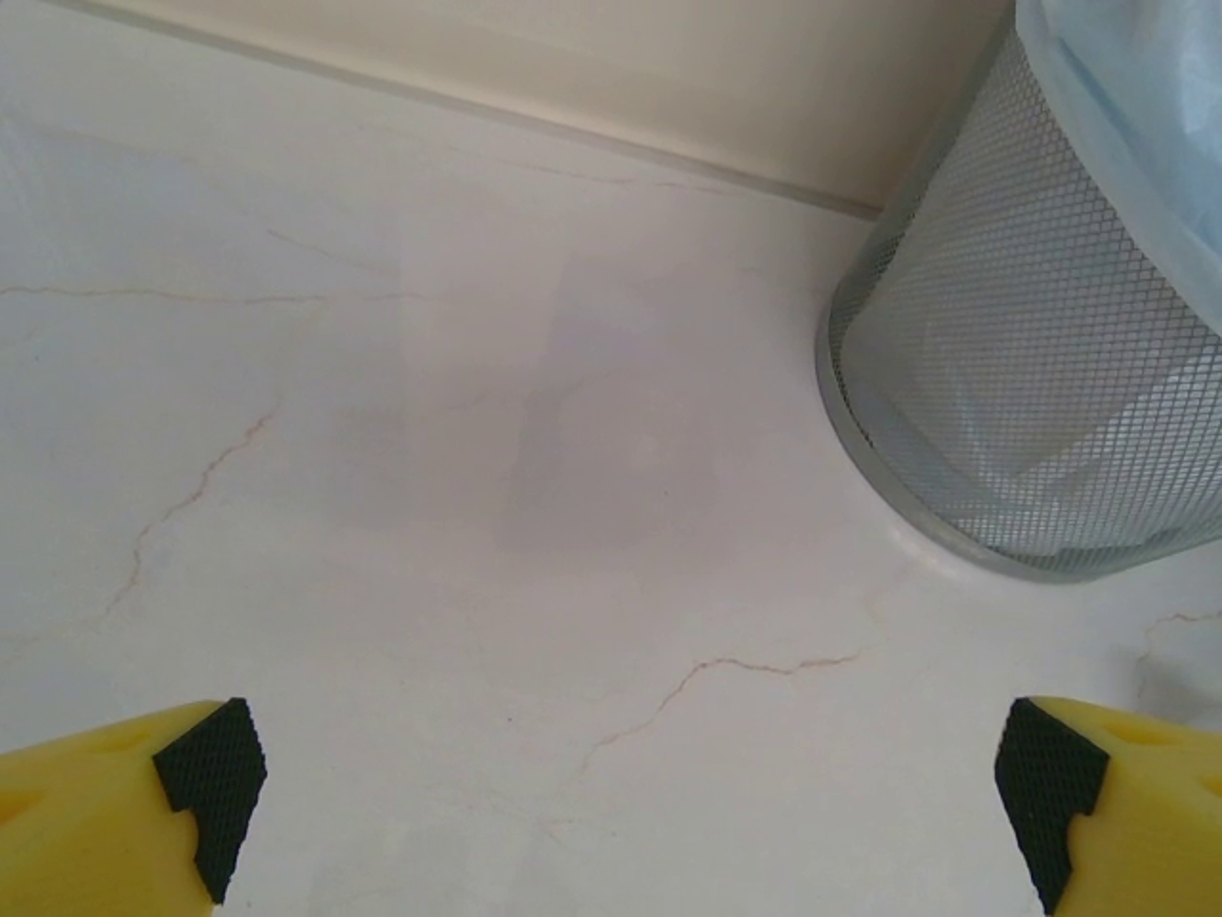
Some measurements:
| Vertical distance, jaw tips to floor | 19.8 centimeters |
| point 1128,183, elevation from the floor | 18.7 centimeters |
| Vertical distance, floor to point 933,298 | 9.6 centimeters |
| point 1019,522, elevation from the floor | 4.2 centimeters |
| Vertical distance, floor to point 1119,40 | 21.0 centimeters |
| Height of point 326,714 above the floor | 0.0 centimeters |
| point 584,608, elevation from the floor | 0.0 centimeters |
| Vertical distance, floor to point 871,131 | 3.4 centimeters |
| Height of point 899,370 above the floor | 5.9 centimeters |
